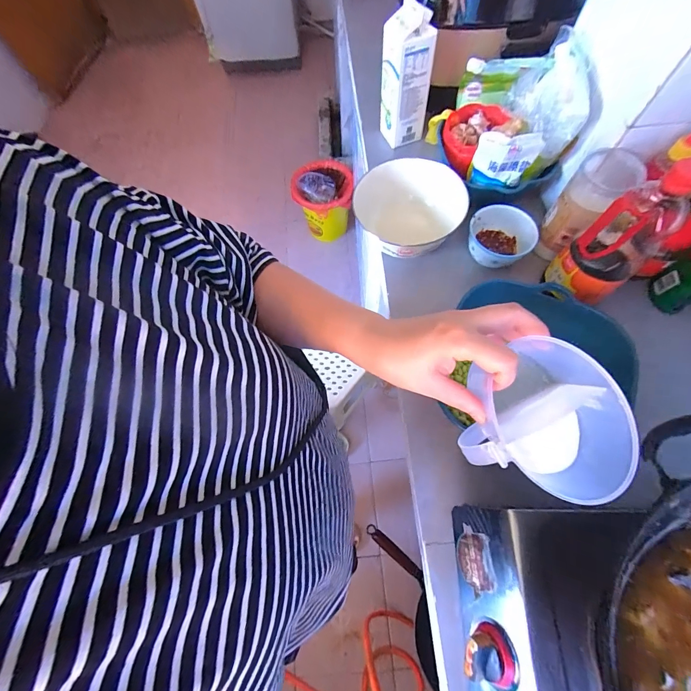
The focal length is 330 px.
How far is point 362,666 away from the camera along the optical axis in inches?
38.21

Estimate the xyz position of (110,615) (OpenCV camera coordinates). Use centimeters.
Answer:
(-10.0, 11.5, 14.2)

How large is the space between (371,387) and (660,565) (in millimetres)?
1001

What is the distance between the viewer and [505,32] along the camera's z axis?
602mm

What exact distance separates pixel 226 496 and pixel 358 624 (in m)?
1.122

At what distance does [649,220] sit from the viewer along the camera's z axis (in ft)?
1.374

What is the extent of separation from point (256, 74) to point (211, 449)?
2379 millimetres

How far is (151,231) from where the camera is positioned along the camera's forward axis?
24.4 cm

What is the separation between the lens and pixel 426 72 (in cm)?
61.9

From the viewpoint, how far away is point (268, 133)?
6.056 feet

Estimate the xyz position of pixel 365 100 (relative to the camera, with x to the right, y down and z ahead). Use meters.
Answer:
(0.079, -0.975, 1.328)

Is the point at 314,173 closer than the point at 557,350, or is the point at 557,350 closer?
the point at 557,350

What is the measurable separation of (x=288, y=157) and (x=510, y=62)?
1403mm

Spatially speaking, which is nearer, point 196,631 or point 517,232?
point 196,631

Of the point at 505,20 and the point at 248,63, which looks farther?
the point at 248,63

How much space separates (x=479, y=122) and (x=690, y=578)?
2.376 feet

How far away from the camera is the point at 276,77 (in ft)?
6.078

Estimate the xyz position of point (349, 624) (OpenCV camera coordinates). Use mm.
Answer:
(11, 850, 1016)

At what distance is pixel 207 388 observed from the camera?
0.691ft

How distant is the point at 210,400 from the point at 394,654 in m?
1.178

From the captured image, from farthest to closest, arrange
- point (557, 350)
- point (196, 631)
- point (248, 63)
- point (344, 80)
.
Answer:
1. point (248, 63)
2. point (344, 80)
3. point (557, 350)
4. point (196, 631)

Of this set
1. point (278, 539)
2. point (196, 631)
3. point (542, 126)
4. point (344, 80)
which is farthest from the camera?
point (344, 80)

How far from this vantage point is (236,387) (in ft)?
0.743
